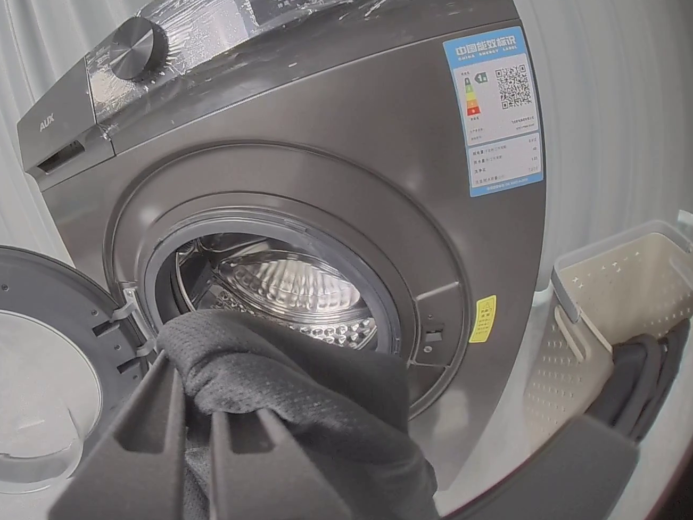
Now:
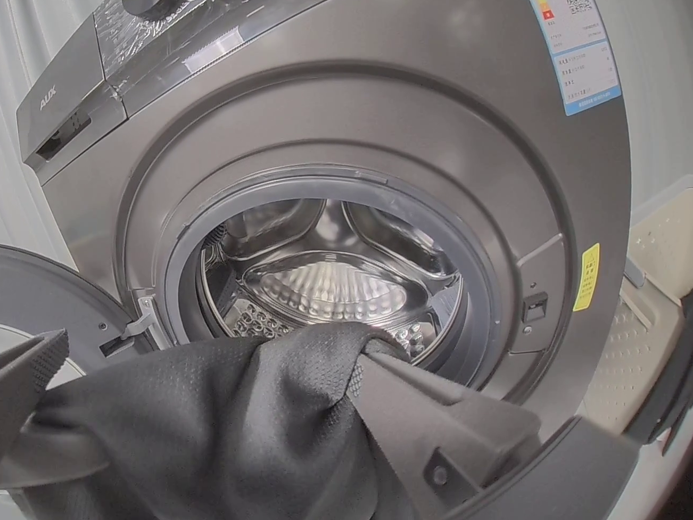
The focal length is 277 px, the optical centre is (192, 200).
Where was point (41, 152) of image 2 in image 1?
[41, 166]
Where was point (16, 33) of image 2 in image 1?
[10, 17]
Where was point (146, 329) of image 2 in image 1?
[130, 314]
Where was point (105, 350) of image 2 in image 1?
[96, 331]
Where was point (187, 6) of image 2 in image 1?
[163, 75]
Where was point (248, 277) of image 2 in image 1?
[222, 267]
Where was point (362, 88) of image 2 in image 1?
[293, 160]
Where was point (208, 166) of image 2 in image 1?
[178, 199]
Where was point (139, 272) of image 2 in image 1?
[124, 268]
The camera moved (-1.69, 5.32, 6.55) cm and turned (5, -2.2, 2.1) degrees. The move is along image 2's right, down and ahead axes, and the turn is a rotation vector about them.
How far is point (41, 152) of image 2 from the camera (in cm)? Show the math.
Same point in image 1: (41, 166)
Lens distortion: too large to triangulate
Depth by eye ≈ 33.2 cm
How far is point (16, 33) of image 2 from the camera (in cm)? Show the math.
Same point in image 1: (10, 17)
Lens distortion: too large to triangulate
Depth by eye ≈ 105.0 cm
